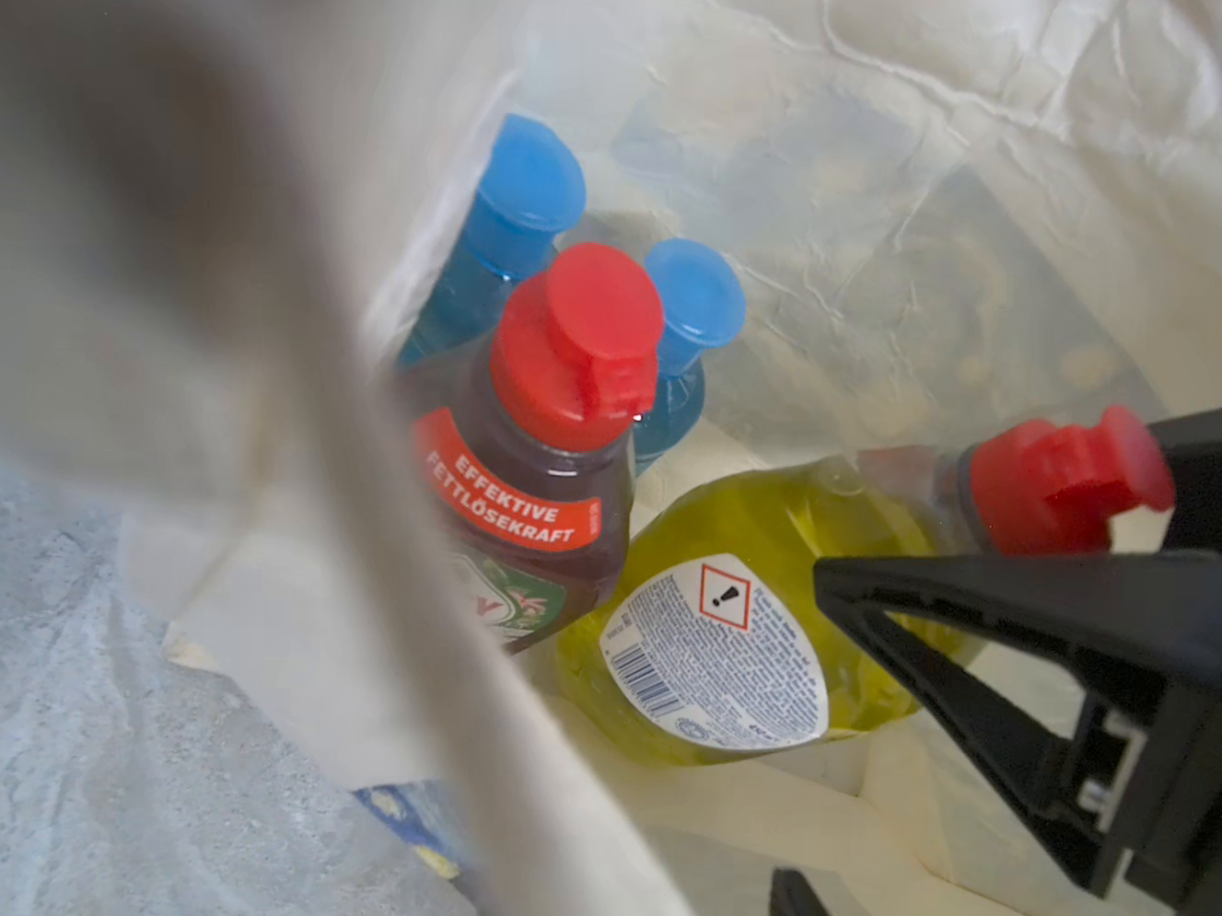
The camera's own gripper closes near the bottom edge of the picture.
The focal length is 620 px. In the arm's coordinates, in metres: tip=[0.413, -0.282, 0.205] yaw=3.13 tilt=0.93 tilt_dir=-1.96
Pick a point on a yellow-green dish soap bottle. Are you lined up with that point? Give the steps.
Yellow-green dish soap bottle: pixel (747, 554)
Going straight down, the gripper lands at: (460, 835)
Offset right in the picture ≈ 0.043 m
Offset up in the picture ≈ 0.071 m
Picture right, in the arm's axes = (cos(yaw), sin(yaw)) = (cos(3.13), sin(3.13)) = (-1.000, 0.012)
Picture up, in the arm's axes = (-sin(yaw), cos(yaw)) = (-0.012, -1.000)
Move = offset right × picture right + offset up × picture up = 0.043 × (-1.000, 0.012) + 0.071 × (-0.012, -1.000) = (-0.044, -0.070) m
Goal = tip + move = (0.413, -0.282) + (-0.044, -0.070) = (0.369, -0.352) m
Distance to move = √((-0.044)² + (-0.070)²) = 0.083 m
Lined up (within 0.02 m)? 0.083 ≥ 0.02, so no
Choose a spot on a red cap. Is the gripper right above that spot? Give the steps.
Red cap: pixel (579, 349)
Going straight down, the gripper lands at: (460, 835)
Offset right in the picture ≈ -0.023 m (measured parallel to the ground, though from here the point appears right of the landing spot)
Offset up in the picture ≈ 0.077 m
Picture right, in the arm's axes = (cos(yaw), sin(yaw)) = (cos(3.13), sin(3.13)) = (-1.000, 0.012)
Picture up, in the arm's axes = (-sin(yaw), cos(yaw)) = (-0.012, -1.000)
Move = offset right × picture right + offset up × picture up = -0.023 × (-1.000, 0.012) + 0.077 × (-0.012, -1.000) = (0.022, -0.077) m
Goal = tip + move = (0.413, -0.282) + (0.022, -0.077) = (0.435, -0.359) m
Distance to move = √(0.022² + (-0.077)²) = 0.080 m
Lined up (within 0.02 m)? 0.080 ≥ 0.02, so no
